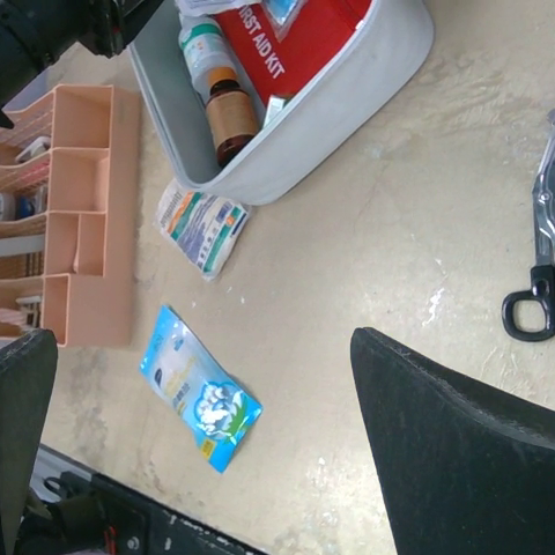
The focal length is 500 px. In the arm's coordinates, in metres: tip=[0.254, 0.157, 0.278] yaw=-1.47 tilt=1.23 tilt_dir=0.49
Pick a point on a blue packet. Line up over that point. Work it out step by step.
Blue packet: at (200, 387)
Spot straight below the gripper: (505, 351)
Gap right in the image ~ -0.278 m
Gap up in the image ~ -0.029 m
Image right, in the arm's axes = (cos(yaw), sin(yaw)) = (cos(-1.47), sin(-1.47)) = (0.101, -0.995)
Image up, in the arm's axes = (-sin(yaw), cos(yaw)) = (0.995, 0.101)
Move = gap right * image right + gap up * image up = -0.278 * (0.101, -0.995) + (-0.029) * (0.995, 0.101) = (-0.057, 0.274) m
Goal = tip + move = (0.254, 0.157) + (-0.057, 0.274) = (0.197, 0.431) m
Length of the move = sqrt((-0.057)**2 + 0.274**2) = 0.280 m
Already lined up (within 0.02 m)? 0.280 >= 0.02, so no
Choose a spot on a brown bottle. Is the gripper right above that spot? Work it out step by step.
Brown bottle: at (231, 116)
Spot straight below the gripper: (505, 351)
Gap right in the image ~ -0.190 m
Gap up in the image ~ 0.218 m
Image right, in the arm's axes = (cos(yaw), sin(yaw)) = (cos(-1.47), sin(-1.47)) = (0.101, -0.995)
Image up, in the arm's axes = (-sin(yaw), cos(yaw)) = (0.995, 0.101)
Move = gap right * image right + gap up * image up = -0.190 * (0.101, -0.995) + 0.218 * (0.995, 0.101) = (0.198, 0.211) m
Goal = tip + move = (0.254, 0.157) + (0.198, 0.211) = (0.452, 0.368) m
Length of the move = sqrt(0.198**2 + 0.211**2) = 0.289 m
Lined up (within 0.02 m)? 0.289 >= 0.02, so no
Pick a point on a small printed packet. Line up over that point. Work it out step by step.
Small printed packet: at (204, 226)
Spot straight below the gripper: (505, 351)
Gap right in the image ~ -0.268 m
Gap up in the image ~ 0.138 m
Image right, in the arm's axes = (cos(yaw), sin(yaw)) = (cos(-1.47), sin(-1.47)) = (0.101, -0.995)
Image up, in the arm's axes = (-sin(yaw), cos(yaw)) = (0.995, 0.101)
Move = gap right * image right + gap up * image up = -0.268 * (0.101, -0.995) + 0.138 * (0.995, 0.101) = (0.110, 0.281) m
Goal = tip + move = (0.254, 0.157) + (0.110, 0.281) = (0.364, 0.438) m
Length of the move = sqrt(0.110**2 + 0.281**2) = 0.302 m
Already lined up (within 0.02 m)? 0.302 >= 0.02, so no
